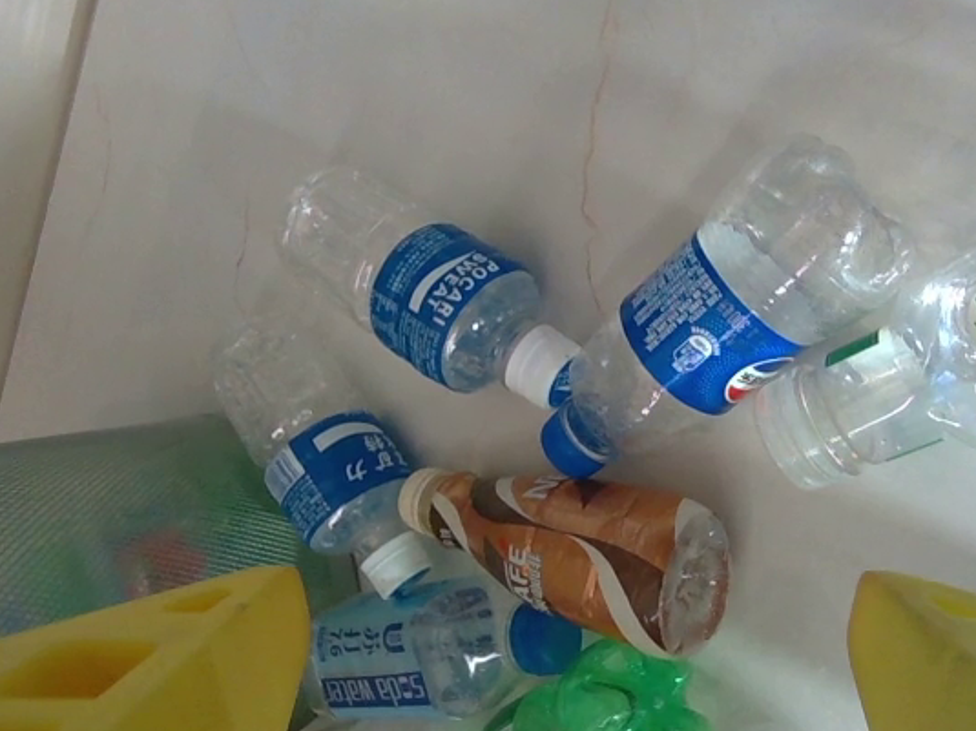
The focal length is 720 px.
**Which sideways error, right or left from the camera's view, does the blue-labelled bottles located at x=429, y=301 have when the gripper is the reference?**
left

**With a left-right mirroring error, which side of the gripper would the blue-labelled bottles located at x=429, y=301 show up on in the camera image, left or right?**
right

